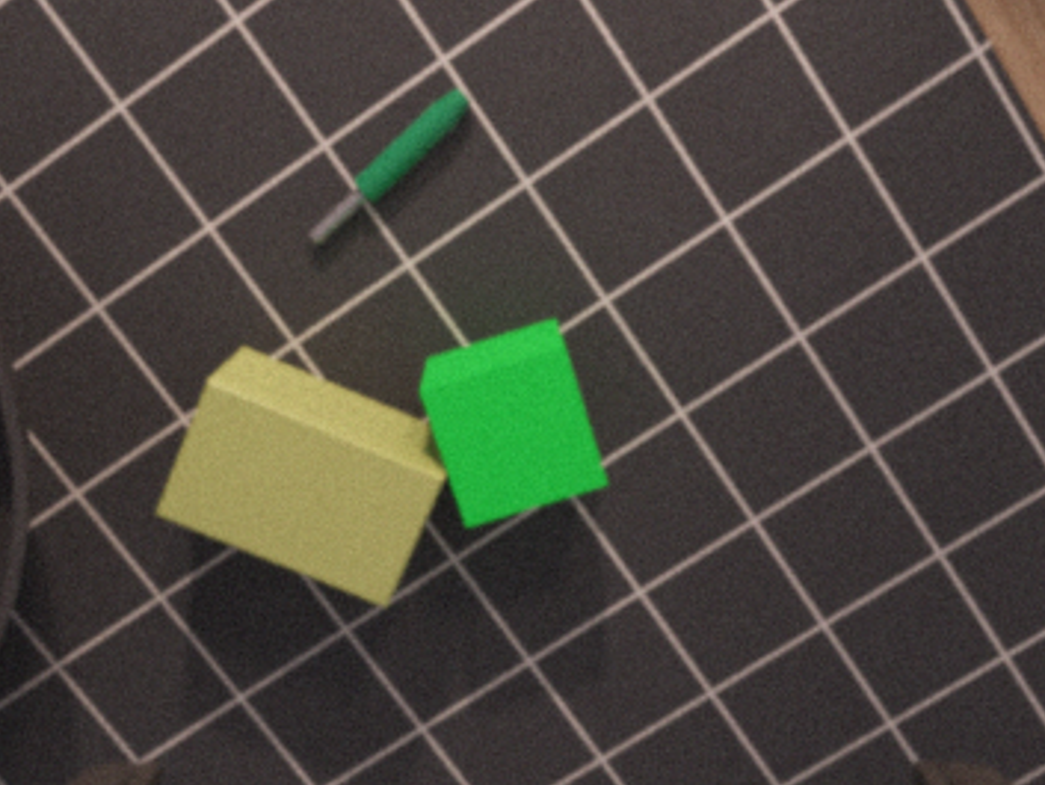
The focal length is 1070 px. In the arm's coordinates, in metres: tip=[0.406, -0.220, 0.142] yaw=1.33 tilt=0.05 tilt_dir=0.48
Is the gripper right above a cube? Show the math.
Cube: at (510, 425)
Spot straight below the gripper: (507, 396)
Offset right in the image: about 0.001 m
Offset up in the image: about -0.007 m
Image right, in the arm's axes = (cos(yaw), sin(yaw)) = (cos(1.33), sin(1.33)) = (0.238, 0.971)
Image up, in the arm's axes = (-sin(yaw), cos(yaw)) = (-0.971, 0.238)
Move = offset right * image right + offset up * image up = 0.001 * (0.238, 0.971) + (-0.007) * (-0.971, 0.238) = (0.007, -0.001) m
New position = tip + move = (0.406, -0.220) + (0.007, -0.001) = (0.413, -0.221) m
Length of the move = sqrt(0.007^2 + (-0.001)^2) = 0.007 m
Lined up (within 0.02 m)? 0.007 < 0.02, so yes
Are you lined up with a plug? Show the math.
Plug: at (398, 158)
Spot straight below the gripper: (507, 396)
Offset right in the image: about -0.026 m
Offset up in the image: about 0.054 m
Image right, in the arm's axes = (cos(yaw), sin(yaw)) = (cos(1.33), sin(1.33)) = (0.238, 0.971)
Image up, in the arm's axes = (-sin(yaw), cos(yaw)) = (-0.971, 0.238)
Move = offset right * image right + offset up * image up = -0.026 * (0.238, 0.971) + 0.054 * (-0.971, 0.238) = (-0.059, -0.012) m
New position = tip + move = (0.406, -0.220) + (-0.059, -0.012) = (0.347, -0.232) m
Length of the move = sqrt((-0.059)^2 + (-0.012)^2) = 0.060 m
Lined up (within 0.02 m)? 0.060 >= 0.02, so no
